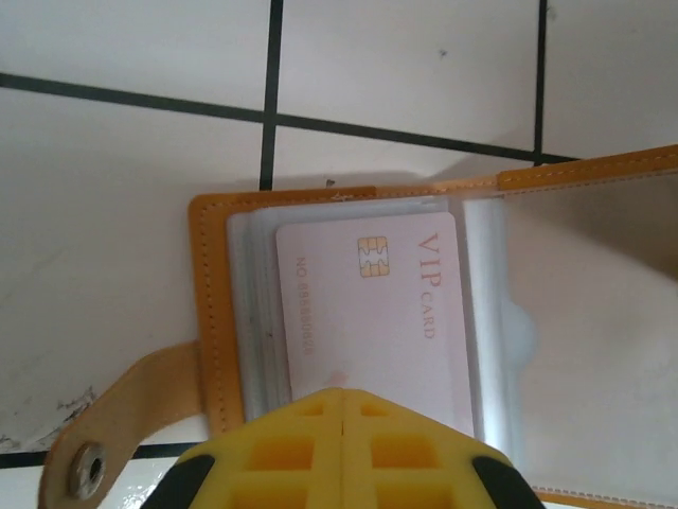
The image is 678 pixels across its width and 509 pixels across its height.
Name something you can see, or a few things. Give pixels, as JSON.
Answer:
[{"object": "pale pink credit card", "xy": [371, 318]}]

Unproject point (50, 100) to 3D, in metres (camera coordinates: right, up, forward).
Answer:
(-0.078, 0.043, 0.113)

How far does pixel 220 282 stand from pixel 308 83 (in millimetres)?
68

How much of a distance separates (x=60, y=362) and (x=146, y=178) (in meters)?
0.055

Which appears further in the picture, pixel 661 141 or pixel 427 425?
pixel 661 141

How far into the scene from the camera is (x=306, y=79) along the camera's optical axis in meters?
0.132

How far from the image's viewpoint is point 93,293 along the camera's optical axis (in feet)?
0.378

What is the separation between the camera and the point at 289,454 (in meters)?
0.073

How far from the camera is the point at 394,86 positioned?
0.140m

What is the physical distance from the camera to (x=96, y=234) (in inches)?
4.55

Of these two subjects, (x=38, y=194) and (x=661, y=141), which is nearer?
(x=38, y=194)

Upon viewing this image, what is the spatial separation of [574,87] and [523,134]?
3.1 centimetres

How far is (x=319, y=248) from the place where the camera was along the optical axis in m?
0.114

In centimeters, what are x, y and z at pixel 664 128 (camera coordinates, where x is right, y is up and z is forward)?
(13.7, 5.3, 17.3)

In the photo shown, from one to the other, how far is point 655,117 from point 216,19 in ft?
0.573

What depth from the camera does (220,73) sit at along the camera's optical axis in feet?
0.410

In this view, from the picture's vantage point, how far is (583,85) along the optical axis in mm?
162
